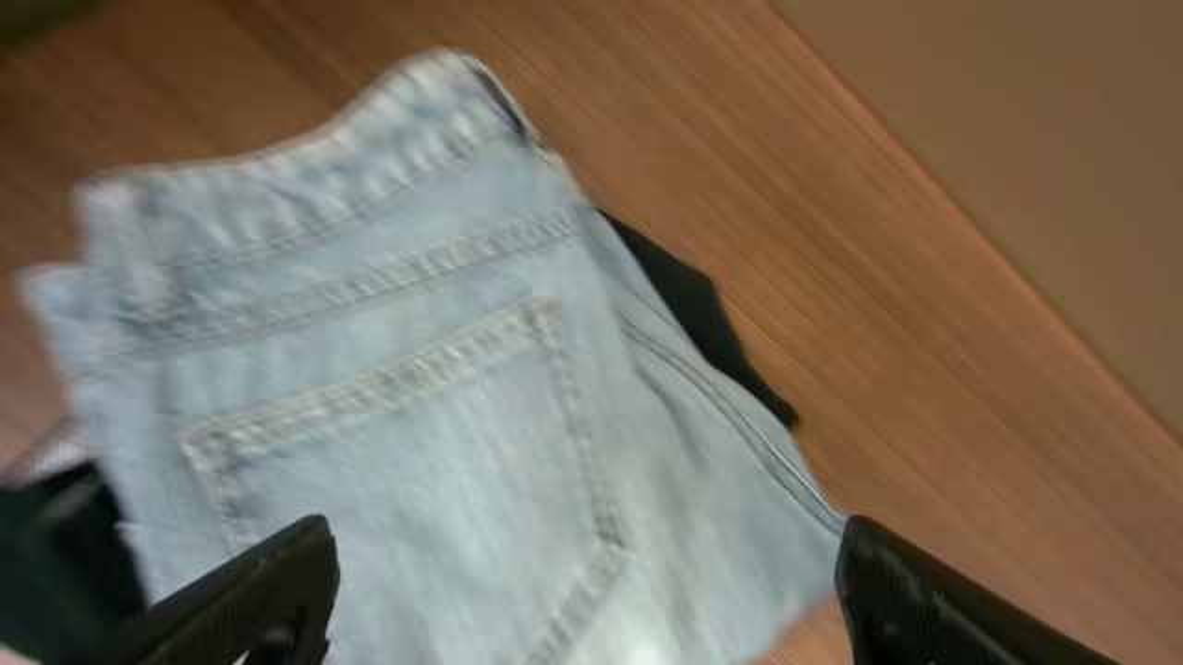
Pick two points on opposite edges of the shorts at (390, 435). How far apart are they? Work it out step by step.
True size: about 26.5 cm
Opposite edges: (130, 541), (675, 319)
Size in pixels = sqrt((675 - 130)^2 + (541 - 319)^2) = 588 px
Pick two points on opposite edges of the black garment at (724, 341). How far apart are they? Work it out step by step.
True size: about 13.2 cm
Opposite edges: (650, 238), (785, 426)
Size in pixels = sqrt((785 - 650)^2 + (426 - 238)^2) = 231 px
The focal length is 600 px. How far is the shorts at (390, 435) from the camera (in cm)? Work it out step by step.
Depth = focal length * true size / size in pixels = 600 * 26.5 / 588 = 27.0 cm
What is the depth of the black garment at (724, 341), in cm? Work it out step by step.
Depth = focal length * true size / size in pixels = 600 * 13.2 / 231 = 34.3 cm
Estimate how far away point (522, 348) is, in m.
0.297
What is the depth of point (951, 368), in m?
0.389
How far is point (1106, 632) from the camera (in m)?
0.381
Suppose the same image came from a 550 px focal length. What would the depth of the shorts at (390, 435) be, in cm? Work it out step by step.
Depth = focal length * true size / size in pixels = 550 * 26.5 / 588 = 24.8 cm
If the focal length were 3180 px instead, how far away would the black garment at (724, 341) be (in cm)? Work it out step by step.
Depth = focal length * true size / size in pixels = 3180 * 13.2 / 231 = 181.7 cm
